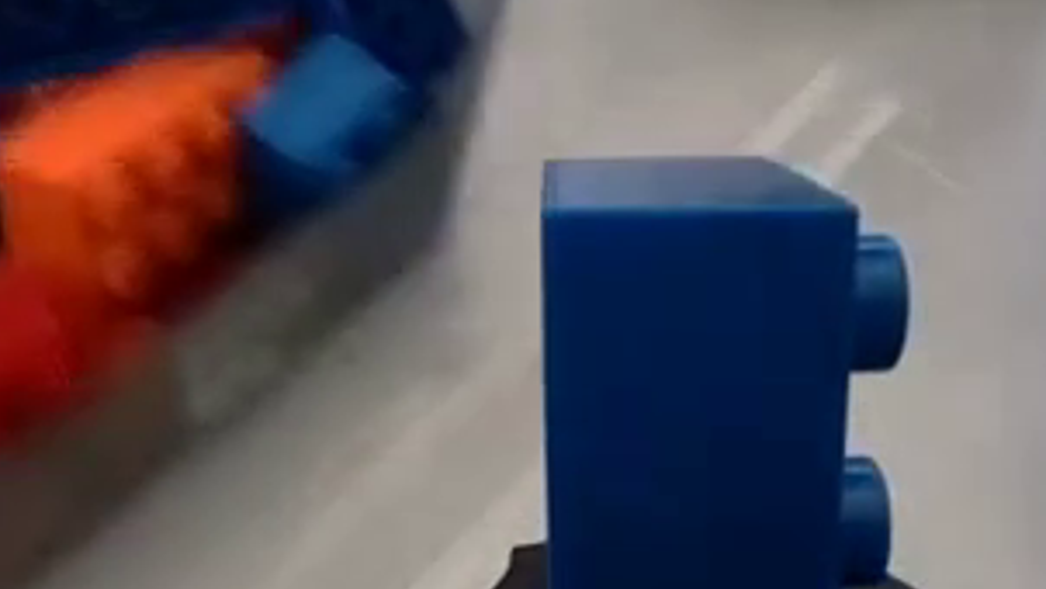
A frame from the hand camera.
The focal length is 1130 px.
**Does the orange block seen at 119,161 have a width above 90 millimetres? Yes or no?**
No

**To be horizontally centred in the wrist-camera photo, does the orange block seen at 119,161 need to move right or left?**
right

